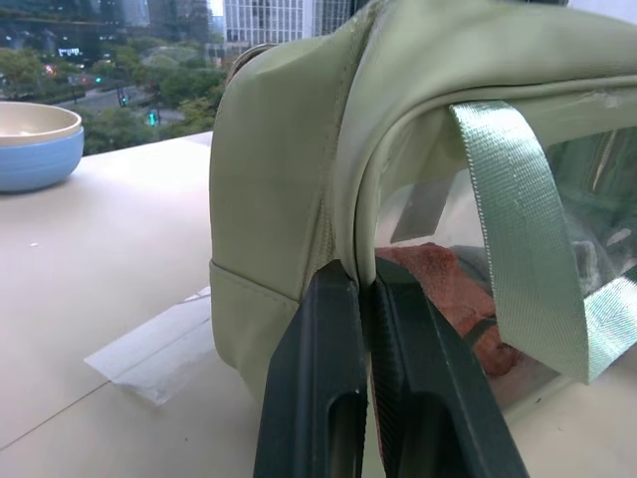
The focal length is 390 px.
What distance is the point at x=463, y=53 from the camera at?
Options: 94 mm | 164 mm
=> 94 mm
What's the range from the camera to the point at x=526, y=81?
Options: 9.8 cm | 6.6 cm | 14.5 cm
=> 9.8 cm
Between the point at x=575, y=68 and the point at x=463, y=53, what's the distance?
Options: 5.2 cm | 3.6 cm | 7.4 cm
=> 3.6 cm
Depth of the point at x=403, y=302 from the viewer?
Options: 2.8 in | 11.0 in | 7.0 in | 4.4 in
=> 2.8 in
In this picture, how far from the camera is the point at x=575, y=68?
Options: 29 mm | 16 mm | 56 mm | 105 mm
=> 105 mm
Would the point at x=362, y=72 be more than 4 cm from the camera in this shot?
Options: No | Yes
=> Yes
